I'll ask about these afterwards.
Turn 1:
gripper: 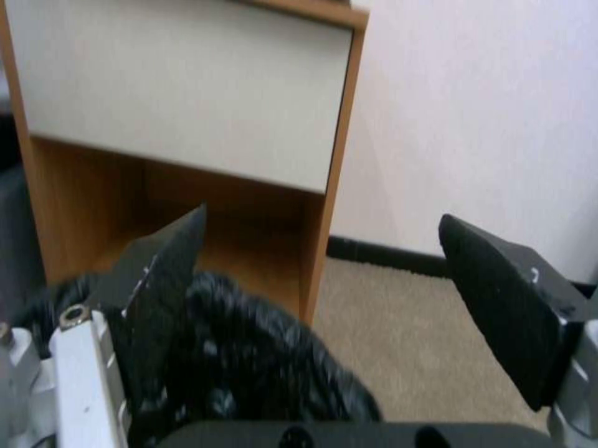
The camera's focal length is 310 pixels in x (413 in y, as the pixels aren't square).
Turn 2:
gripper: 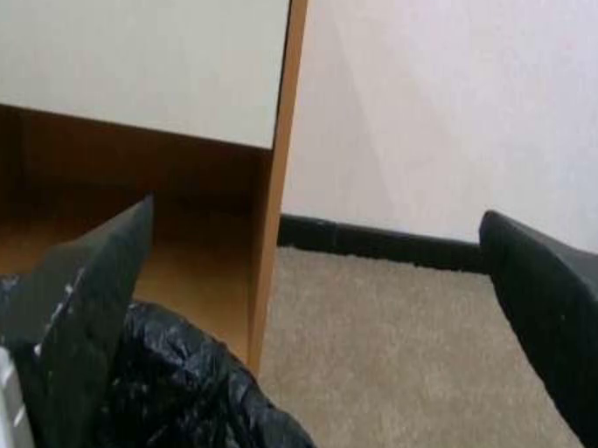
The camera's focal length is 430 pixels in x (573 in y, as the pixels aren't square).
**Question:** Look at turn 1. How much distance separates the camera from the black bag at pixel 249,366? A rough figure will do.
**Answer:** 24cm

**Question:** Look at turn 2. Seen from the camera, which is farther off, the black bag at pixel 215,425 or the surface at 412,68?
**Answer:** the surface at 412,68

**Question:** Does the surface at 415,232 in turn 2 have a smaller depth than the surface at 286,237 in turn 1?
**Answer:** no

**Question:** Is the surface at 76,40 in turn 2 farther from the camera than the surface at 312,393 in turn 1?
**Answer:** yes

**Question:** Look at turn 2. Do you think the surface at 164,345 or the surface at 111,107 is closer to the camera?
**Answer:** the surface at 164,345

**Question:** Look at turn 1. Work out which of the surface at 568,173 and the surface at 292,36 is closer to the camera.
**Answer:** the surface at 292,36

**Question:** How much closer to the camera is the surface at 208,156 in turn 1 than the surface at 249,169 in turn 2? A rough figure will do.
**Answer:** 34cm

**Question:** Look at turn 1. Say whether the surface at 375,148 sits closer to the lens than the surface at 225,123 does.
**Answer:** no

